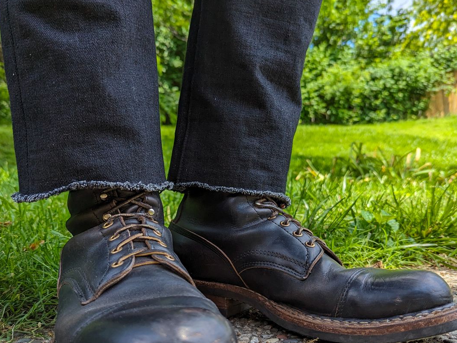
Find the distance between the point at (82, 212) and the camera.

58.6 cm

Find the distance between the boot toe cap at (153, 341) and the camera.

47.1 cm

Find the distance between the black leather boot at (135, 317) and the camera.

48.8 cm

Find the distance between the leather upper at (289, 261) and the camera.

62.4 cm

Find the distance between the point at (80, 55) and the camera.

53.4 cm

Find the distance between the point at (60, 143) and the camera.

54.3 cm

